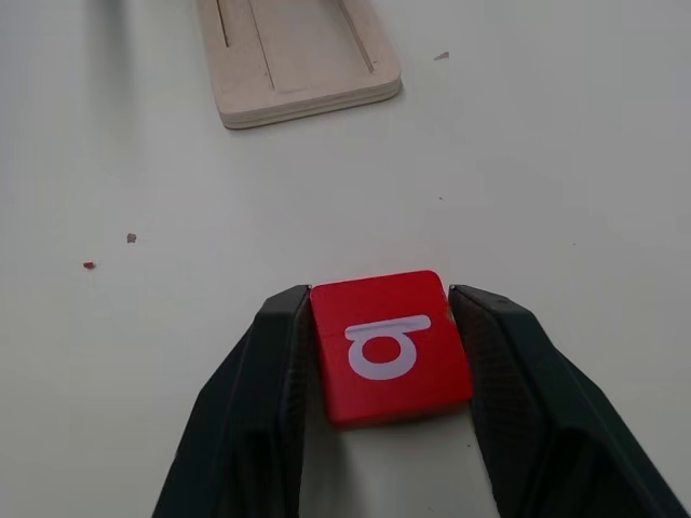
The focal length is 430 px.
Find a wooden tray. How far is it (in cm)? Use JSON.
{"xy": [297, 59], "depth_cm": 14.5}
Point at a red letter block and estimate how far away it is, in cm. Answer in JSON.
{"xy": [389, 345], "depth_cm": 8.9}
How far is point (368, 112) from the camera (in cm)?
14.2
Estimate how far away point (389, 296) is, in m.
0.094
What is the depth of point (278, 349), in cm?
6.9
